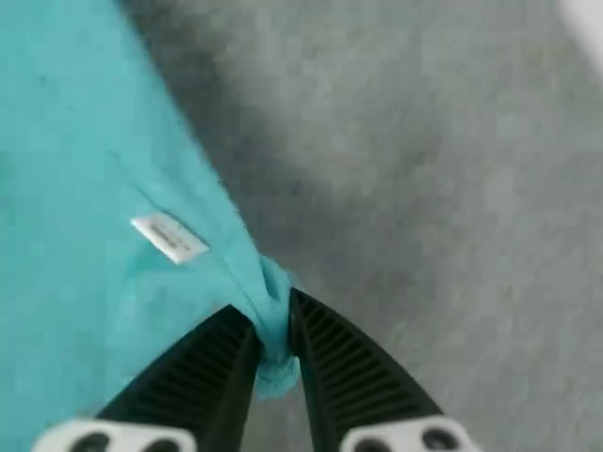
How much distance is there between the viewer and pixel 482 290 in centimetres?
30.0

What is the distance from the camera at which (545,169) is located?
1.020 feet

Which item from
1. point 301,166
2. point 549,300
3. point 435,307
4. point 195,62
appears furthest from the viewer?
point 549,300

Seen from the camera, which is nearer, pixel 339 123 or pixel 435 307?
pixel 339 123

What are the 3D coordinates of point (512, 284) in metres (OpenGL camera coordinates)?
(0.147, -0.043, -0.310)

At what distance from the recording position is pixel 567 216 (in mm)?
326

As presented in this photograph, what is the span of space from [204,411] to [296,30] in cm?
20.4

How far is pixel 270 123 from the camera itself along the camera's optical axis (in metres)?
0.230

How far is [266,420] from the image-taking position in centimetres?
24.3

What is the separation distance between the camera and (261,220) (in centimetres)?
23.2

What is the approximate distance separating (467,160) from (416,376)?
0.148 metres

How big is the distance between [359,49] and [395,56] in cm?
2.4

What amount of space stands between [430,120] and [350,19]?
7.8 centimetres

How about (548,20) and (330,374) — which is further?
(548,20)

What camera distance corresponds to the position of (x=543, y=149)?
0.308 meters

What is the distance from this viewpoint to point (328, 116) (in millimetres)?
242

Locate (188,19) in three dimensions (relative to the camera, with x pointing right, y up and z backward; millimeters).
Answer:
(-60, 101, -209)
